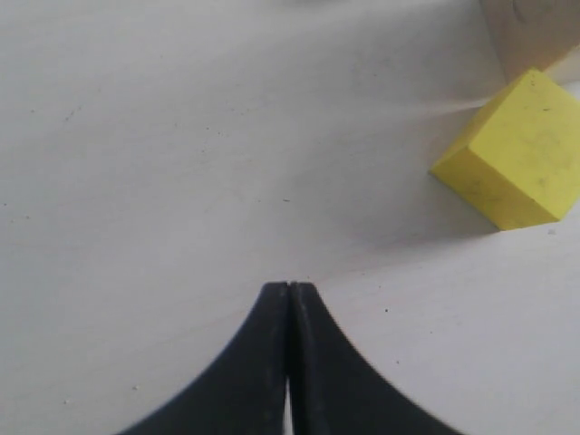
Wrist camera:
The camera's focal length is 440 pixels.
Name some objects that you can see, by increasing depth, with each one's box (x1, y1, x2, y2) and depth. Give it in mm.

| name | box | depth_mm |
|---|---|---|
| yellow block | [431, 70, 580, 229] | 234 |
| brown cardboard box | [480, 0, 580, 81] | 271 |

